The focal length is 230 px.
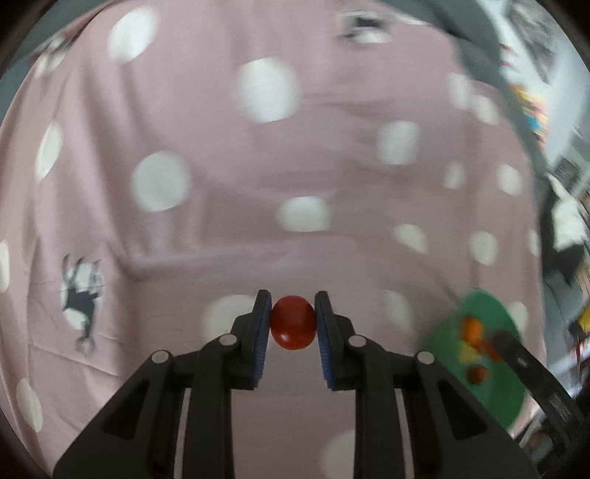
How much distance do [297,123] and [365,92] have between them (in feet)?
0.309

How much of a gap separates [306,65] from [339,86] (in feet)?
0.148

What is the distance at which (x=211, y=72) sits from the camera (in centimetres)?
17.5

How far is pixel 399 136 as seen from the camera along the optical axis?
0.265 m

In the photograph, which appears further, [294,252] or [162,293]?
[294,252]

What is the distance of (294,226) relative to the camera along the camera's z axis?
0.985 feet

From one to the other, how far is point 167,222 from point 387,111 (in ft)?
0.961

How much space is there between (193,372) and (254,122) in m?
0.236

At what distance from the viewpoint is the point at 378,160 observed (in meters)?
0.286

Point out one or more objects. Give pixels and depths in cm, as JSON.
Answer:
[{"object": "small round red fruit", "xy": [293, 322], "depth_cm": 10.7}]

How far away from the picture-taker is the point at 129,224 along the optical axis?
0.187 m

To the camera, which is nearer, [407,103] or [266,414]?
[266,414]

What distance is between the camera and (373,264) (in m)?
0.264

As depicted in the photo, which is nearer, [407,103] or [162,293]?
[162,293]

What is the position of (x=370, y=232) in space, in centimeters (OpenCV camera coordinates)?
(11.7, -1.4, 34.0)

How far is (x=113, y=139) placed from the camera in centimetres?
16.9

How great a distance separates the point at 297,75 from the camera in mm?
194

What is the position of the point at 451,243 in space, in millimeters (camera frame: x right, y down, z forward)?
(312, 3, 375)
